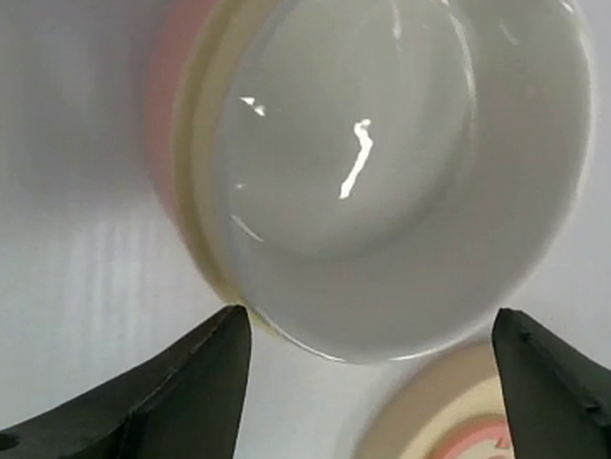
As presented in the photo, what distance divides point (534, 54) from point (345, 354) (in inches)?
4.21

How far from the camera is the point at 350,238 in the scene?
0.673 ft

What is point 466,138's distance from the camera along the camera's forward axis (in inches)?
8.25

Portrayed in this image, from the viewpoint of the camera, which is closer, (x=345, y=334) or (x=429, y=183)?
(x=345, y=334)

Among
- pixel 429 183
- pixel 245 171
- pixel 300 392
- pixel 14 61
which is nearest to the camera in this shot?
pixel 14 61

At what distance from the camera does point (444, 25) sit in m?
0.192

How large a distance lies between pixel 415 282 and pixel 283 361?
0.054 meters

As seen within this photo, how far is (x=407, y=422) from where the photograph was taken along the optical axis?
0.250 metres

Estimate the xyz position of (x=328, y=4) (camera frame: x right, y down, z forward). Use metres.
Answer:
(0.007, -0.060, 0.176)

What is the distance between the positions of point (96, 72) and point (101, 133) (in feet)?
0.050

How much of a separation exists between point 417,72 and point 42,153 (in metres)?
0.105

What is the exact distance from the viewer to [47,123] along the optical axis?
168 millimetres

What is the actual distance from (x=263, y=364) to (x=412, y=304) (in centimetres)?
5.5

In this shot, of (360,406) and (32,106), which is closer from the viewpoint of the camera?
(32,106)

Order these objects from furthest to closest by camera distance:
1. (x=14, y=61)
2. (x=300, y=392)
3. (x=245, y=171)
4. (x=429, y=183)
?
(x=300, y=392) > (x=429, y=183) > (x=245, y=171) > (x=14, y=61)

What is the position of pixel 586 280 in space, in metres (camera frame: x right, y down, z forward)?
(0.127, 0.023, 0.281)

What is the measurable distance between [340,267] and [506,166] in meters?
0.064

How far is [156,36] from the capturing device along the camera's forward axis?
171 millimetres

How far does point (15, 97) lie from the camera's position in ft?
0.535

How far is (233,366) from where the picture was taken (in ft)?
0.441

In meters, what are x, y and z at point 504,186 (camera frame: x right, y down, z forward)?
(0.066, -0.014, 0.210)

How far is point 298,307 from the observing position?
0.606 ft
